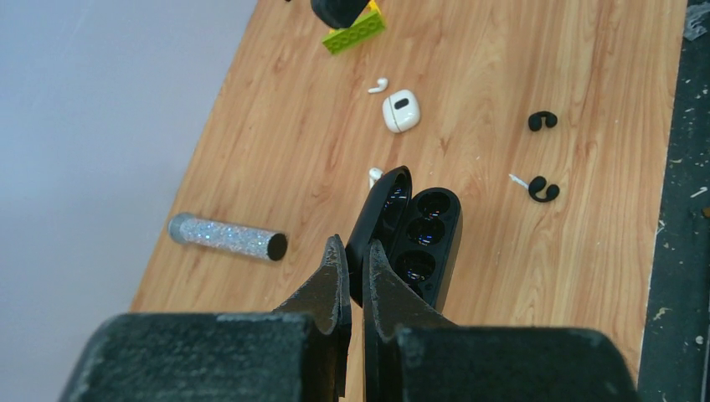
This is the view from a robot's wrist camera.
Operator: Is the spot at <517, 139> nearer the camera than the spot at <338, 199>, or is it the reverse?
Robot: The spot at <517, 139>
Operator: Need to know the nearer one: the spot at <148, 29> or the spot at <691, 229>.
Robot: The spot at <691, 229>
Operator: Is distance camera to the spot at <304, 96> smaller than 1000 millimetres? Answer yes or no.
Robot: Yes
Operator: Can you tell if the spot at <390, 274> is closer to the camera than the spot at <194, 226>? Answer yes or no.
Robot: Yes
